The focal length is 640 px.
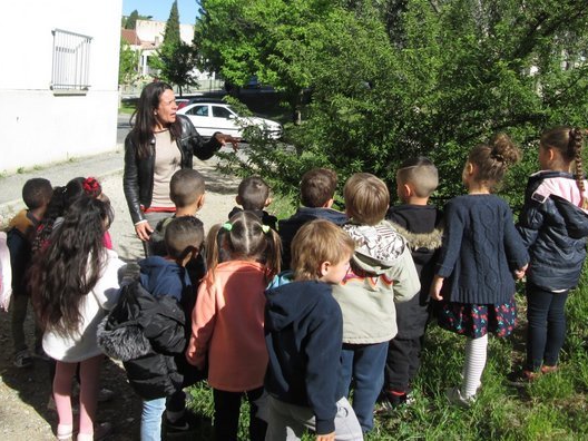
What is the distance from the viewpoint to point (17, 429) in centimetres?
361

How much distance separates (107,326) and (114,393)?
120 cm

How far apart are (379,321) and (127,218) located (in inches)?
264

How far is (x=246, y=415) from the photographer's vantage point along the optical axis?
145 inches

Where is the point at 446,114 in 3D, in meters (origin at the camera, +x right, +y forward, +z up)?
(0.99, 4.17, 0.69)

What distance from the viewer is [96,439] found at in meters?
3.50

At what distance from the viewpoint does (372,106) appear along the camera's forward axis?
13.4 feet

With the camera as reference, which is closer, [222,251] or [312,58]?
[222,251]

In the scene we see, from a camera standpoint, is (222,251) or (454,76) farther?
(454,76)

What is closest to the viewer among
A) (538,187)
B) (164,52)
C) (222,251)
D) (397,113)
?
(222,251)

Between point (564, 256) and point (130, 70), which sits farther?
point (130, 70)

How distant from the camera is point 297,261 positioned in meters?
2.70

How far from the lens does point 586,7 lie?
4.08m

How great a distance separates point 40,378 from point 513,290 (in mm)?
3003

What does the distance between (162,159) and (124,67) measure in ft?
149

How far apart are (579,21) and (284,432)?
321cm

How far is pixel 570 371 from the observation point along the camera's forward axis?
384 cm

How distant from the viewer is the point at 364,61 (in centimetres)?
421

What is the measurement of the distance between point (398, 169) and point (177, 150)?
1445 millimetres

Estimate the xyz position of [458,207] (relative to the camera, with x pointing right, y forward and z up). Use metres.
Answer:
(0.87, 3.39, 0.07)

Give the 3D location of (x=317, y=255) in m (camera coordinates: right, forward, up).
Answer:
(0.10, 2.66, -0.15)

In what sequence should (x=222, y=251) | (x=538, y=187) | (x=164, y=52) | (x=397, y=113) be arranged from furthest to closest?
1. (x=164, y=52)
2. (x=397, y=113)
3. (x=538, y=187)
4. (x=222, y=251)

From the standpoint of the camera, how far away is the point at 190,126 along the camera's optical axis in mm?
4463
